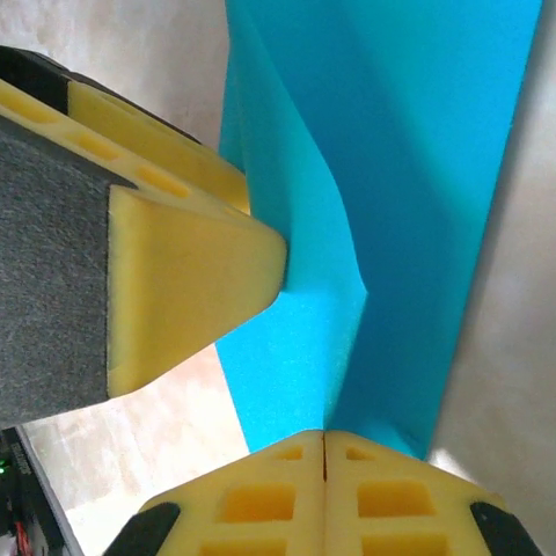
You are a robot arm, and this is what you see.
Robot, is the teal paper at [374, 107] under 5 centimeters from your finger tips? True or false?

false

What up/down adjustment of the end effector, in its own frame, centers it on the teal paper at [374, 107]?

6.4 centimeters up

